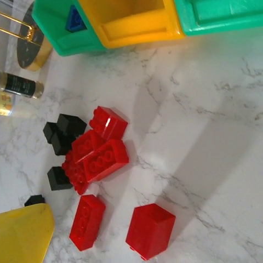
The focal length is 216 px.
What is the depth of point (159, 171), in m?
0.240
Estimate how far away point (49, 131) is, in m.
0.343
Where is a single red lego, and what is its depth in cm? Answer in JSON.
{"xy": [150, 231], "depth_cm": 20.0}
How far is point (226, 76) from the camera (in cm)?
20.3
